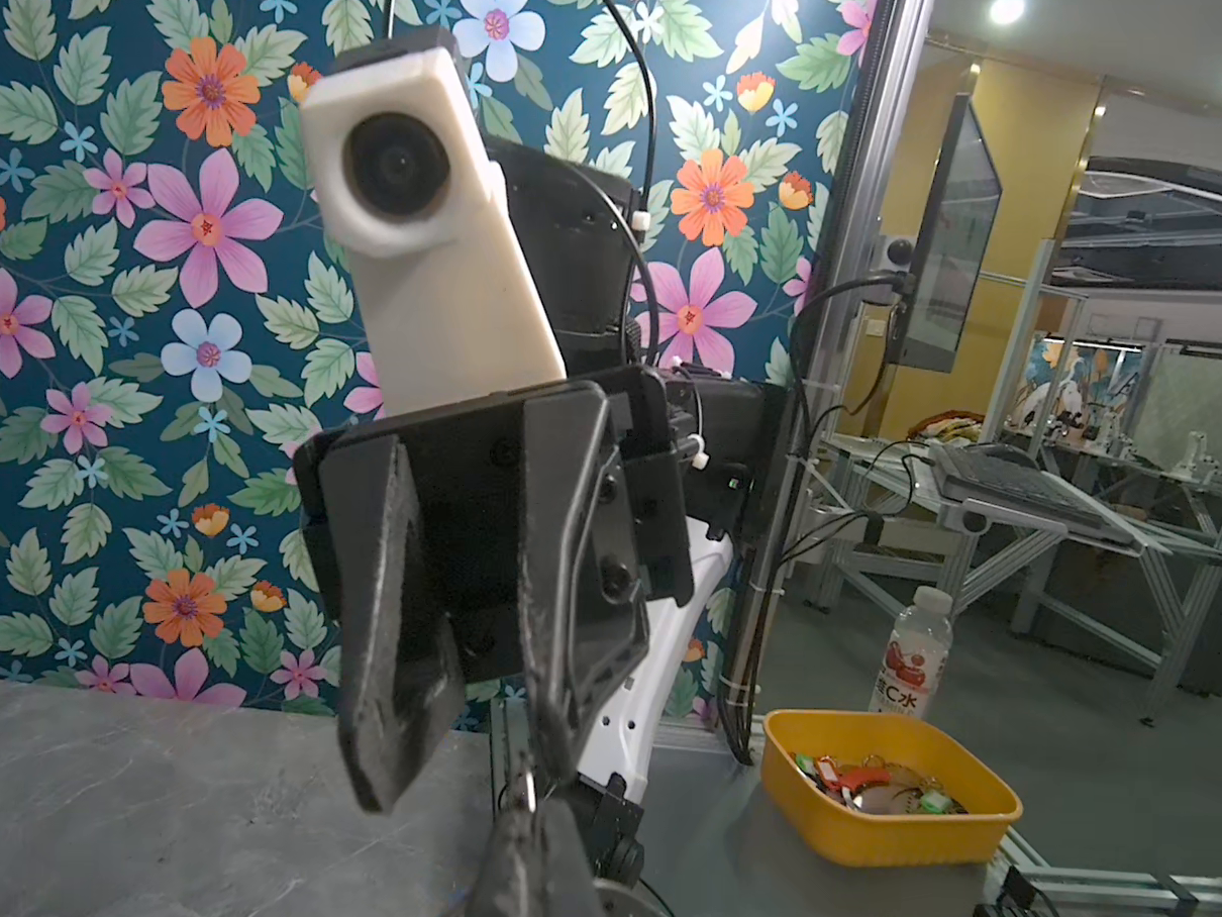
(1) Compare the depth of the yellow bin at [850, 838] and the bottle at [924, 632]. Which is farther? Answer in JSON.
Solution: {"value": "bottle"}
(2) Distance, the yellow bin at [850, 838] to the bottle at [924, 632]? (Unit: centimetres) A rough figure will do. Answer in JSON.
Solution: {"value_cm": 31}
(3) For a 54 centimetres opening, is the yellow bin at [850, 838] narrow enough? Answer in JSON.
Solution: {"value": true}
